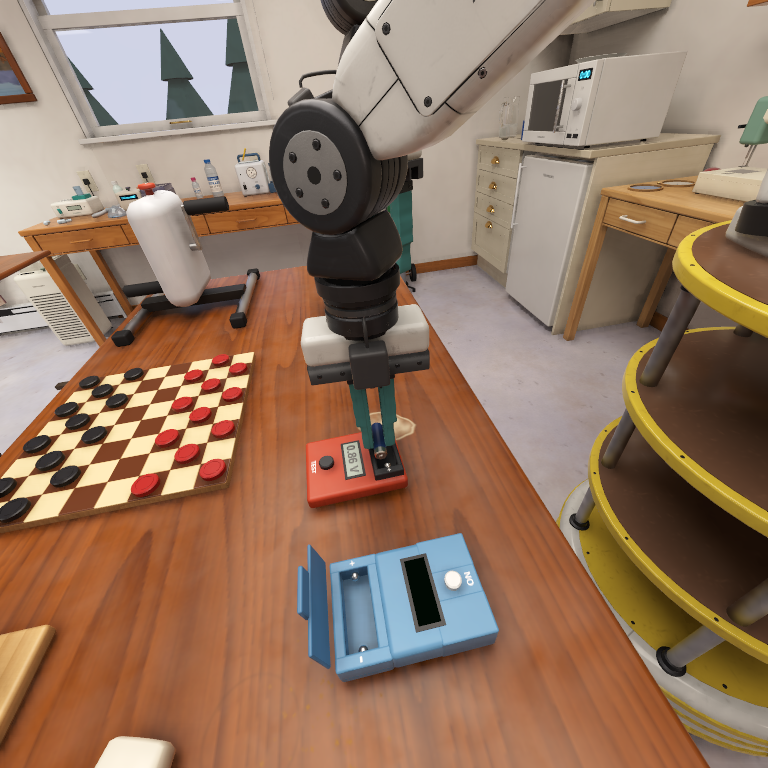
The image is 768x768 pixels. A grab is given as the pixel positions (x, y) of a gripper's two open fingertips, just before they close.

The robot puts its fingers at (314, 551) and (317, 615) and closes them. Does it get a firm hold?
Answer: No

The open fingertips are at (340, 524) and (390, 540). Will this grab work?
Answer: No

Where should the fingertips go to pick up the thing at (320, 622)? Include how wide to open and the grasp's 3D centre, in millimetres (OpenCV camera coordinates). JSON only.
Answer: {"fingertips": [[291, 610], [335, 599]], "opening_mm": 33, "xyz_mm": [-53, 168, 262]}

